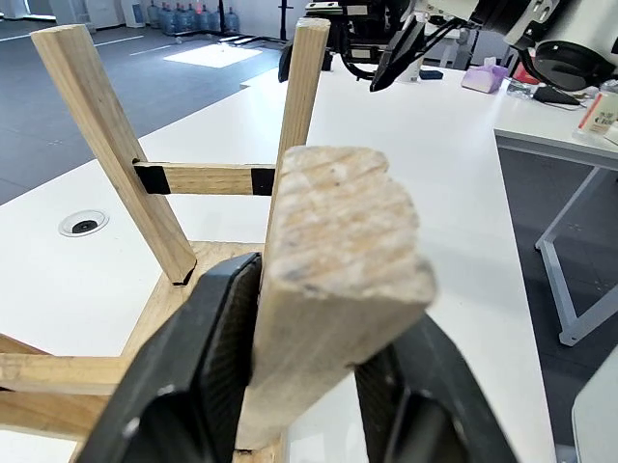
Q: What is the distance between the camera and the spot at (x=154, y=187)?
A: 21.5 centimeters.
Q: What's the as-the-crow-flies distance from the spot at (x=23, y=328) to the spot at (x=316, y=189)?
A: 35.7 centimeters.
Q: Judge whether the spot at (x=316, y=189) lies more than 16 centimeters away from the camera.
A: No.
Q: Let me check the distance from the spot at (x=311, y=230) to the spot at (x=154, y=187).
A: 19.7 centimeters.
Q: How much distance separates the camera from the spot at (x=67, y=244)?
A: 36.2 centimeters.
Q: Which one is more in the foreground, the spot at (x=23, y=328) or the spot at (x=311, y=230)?
A: The spot at (x=311, y=230).
